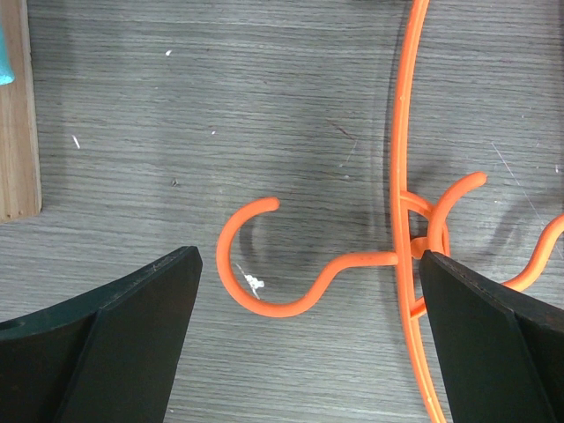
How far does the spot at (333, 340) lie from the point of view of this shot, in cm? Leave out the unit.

20.9

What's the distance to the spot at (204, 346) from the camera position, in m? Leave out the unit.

0.221

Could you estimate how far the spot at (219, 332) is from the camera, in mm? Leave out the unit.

218

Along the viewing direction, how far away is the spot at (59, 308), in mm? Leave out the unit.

91

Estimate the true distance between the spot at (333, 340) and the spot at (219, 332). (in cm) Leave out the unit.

6.4

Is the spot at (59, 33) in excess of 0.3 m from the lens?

nope

